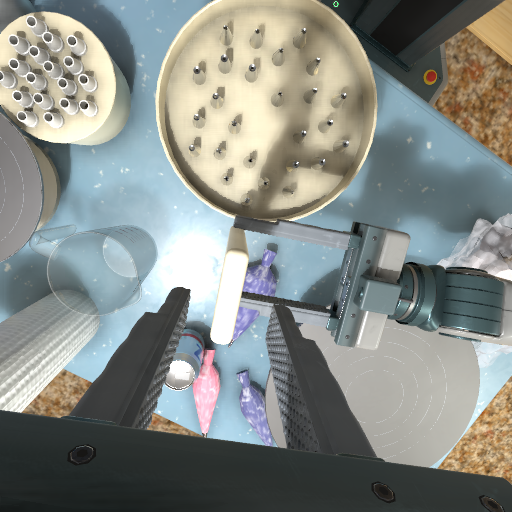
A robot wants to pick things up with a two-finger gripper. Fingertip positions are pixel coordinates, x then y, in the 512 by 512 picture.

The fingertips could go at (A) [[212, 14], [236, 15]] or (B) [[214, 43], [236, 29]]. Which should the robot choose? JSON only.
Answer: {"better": "B", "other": "misses"}

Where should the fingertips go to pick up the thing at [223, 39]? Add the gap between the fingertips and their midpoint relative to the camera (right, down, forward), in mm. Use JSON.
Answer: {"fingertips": [[212, 38], [239, 38]], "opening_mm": 38, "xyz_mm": [-41, -297, 456]}

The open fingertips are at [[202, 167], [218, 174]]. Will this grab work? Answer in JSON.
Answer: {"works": false, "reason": "misses"}

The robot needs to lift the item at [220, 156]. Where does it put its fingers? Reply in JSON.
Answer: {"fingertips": [[213, 143], [226, 164]]}

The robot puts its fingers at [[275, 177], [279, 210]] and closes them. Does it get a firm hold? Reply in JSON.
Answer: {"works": false, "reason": "slips"}

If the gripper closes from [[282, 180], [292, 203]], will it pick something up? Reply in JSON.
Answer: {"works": true}

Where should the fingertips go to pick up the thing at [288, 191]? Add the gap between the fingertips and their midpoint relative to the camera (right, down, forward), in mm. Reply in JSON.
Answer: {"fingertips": [[276, 192], [297, 192]], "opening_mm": 32, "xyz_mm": [46, -96, 503]}

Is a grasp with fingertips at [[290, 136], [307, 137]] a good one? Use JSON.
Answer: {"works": true}

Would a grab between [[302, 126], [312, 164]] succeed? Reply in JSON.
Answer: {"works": false, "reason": "blocked"}

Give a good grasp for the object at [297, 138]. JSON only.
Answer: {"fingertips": [[287, 137], [309, 134]]}

